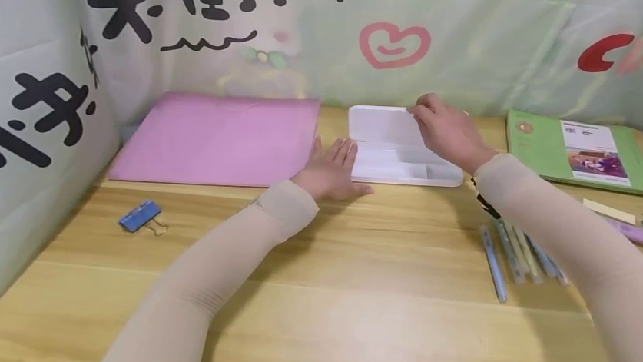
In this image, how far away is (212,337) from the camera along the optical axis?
47.6cm

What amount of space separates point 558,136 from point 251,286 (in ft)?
1.947

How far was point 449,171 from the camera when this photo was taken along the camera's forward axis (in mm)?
595

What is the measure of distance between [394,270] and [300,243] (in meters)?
0.142

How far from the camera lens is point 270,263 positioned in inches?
20.77

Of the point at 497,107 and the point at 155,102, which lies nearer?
the point at 497,107

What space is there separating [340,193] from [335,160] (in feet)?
0.293

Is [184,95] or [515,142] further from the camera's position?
[184,95]

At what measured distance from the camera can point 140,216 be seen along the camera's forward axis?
22.75 inches

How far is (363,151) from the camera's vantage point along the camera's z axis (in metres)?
0.636

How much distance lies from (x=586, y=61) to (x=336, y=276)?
55.6 centimetres

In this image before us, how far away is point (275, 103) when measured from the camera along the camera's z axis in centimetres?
75.0

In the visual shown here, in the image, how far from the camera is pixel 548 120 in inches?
25.41

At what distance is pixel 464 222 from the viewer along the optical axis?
552mm

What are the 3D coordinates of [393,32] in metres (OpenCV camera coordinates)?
(0.117, -0.272, 0.562)

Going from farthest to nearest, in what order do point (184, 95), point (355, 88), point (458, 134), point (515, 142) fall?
point (184, 95) > point (355, 88) > point (515, 142) > point (458, 134)

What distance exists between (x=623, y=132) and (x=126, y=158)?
90.9 cm

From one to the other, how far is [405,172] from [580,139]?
0.340m

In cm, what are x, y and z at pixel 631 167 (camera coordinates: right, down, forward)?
(53.3, -2.2, 56.3)

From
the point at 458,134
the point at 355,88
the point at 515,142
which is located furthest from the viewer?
the point at 355,88

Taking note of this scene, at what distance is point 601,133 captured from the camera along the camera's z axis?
61.6 centimetres

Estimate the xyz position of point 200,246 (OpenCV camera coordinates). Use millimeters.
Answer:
(-130, 77, 422)
